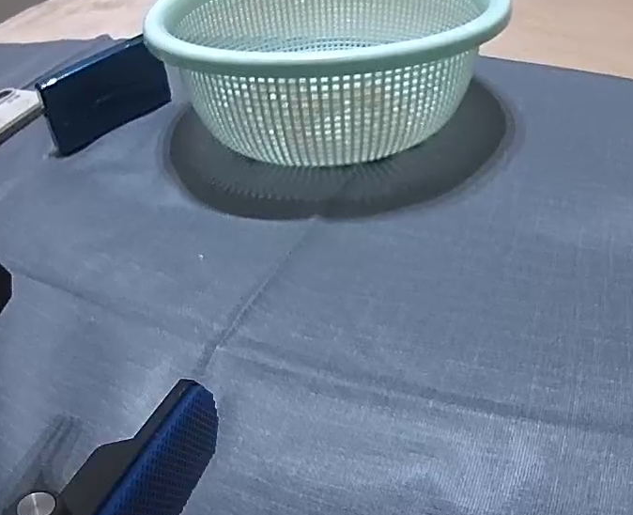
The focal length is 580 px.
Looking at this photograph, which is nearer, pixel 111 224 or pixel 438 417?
pixel 438 417

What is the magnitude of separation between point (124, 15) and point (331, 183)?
486mm

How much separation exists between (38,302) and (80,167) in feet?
0.40

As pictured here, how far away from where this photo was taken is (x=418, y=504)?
0.525ft

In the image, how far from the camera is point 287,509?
0.541 feet

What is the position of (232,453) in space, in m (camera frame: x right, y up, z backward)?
(-0.029, -0.063, -0.181)

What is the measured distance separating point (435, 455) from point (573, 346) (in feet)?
0.23

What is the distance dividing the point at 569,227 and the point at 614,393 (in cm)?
9.6

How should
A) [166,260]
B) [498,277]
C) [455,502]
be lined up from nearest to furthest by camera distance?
[455,502]
[498,277]
[166,260]

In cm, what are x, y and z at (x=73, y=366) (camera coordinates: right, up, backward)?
(-9.9, -4.4, -21.6)

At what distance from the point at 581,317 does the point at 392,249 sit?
3.42 inches

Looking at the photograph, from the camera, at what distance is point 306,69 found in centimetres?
23.2

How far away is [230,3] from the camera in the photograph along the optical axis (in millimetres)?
369

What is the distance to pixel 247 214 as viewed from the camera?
282 mm

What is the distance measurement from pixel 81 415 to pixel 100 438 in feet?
0.04

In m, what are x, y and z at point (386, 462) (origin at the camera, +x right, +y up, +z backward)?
(0.020, -0.064, -0.172)

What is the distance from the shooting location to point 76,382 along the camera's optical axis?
211 millimetres

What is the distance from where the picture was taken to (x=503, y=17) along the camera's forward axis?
0.26 m

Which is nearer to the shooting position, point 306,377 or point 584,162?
point 306,377

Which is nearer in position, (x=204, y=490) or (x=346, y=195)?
(x=204, y=490)

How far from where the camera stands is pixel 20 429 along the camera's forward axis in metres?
0.20

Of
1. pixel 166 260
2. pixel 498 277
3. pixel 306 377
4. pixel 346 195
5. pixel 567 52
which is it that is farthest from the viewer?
pixel 567 52

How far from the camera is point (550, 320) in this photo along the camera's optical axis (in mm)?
207
